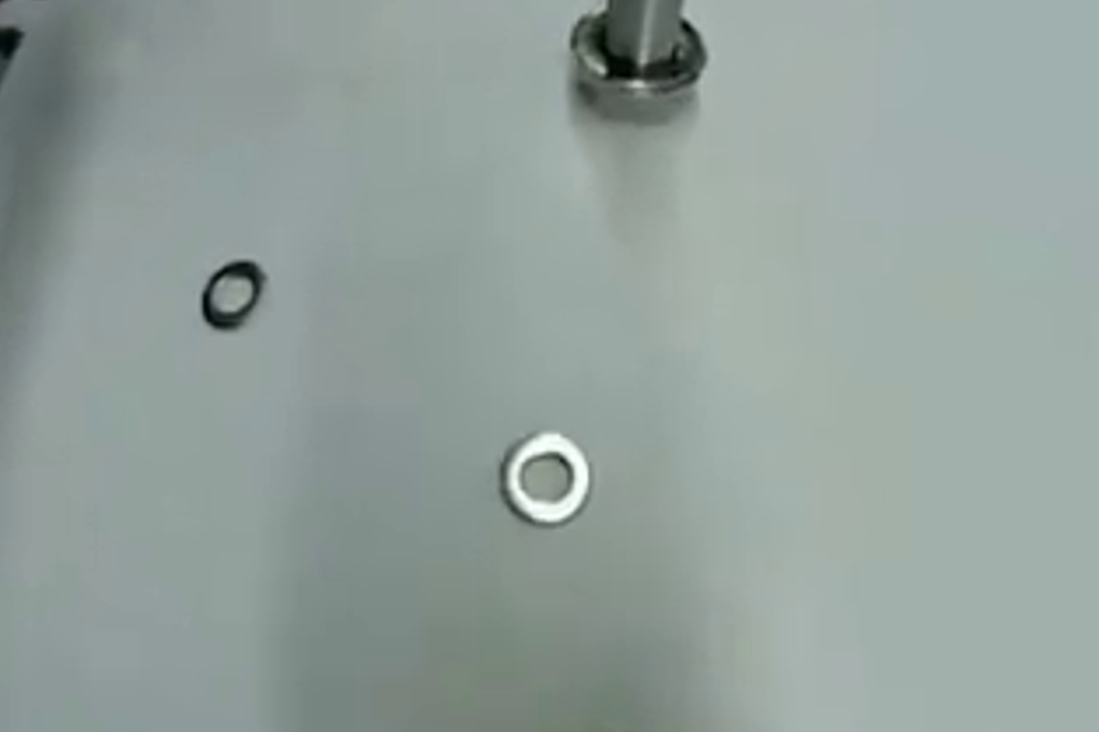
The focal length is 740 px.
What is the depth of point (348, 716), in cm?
14.5
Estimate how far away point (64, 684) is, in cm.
14.0
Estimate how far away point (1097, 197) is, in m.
0.198
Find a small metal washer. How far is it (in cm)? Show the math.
Location: (544, 446)
Edge pixels: (514, 448), (576, 510)
Size in pixels = sqrt((576 - 514)^2 + (510 - 448)^2) = 88 px
True size ≈ 1.9 cm
Distance from the camera = focal length * true size / size in pixels = 740 * 1.9 / 88 = 16.0 cm
